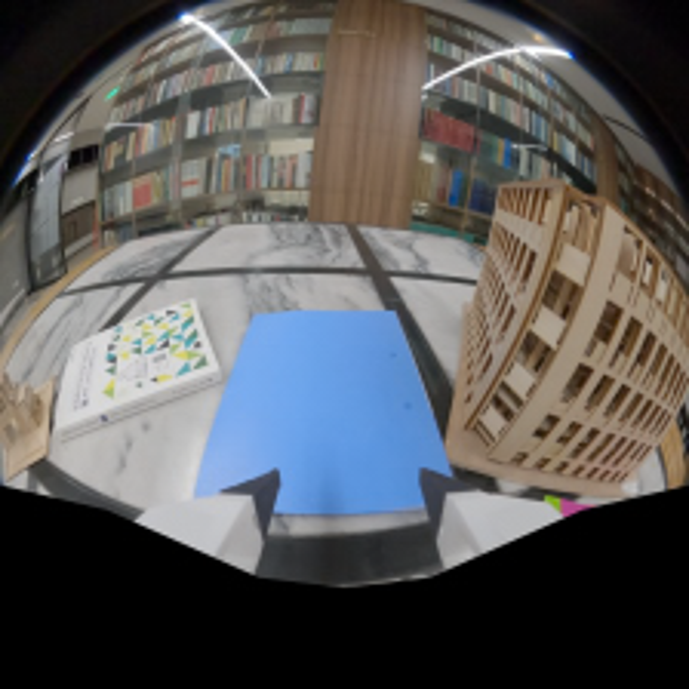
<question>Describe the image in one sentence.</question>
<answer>A fisheye gripper view of a marble-patterned table holding a white book with a colourful triangle design, a flat blue folder or sheet and a wooden building model, with full bookshelves behind.</answer>
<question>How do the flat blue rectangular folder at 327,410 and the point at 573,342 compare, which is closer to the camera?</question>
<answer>the point at 573,342</answer>
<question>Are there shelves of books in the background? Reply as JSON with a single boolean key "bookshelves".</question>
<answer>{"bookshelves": true}</answer>
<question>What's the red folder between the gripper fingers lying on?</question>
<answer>It's blue, on a marble-look table.</answer>
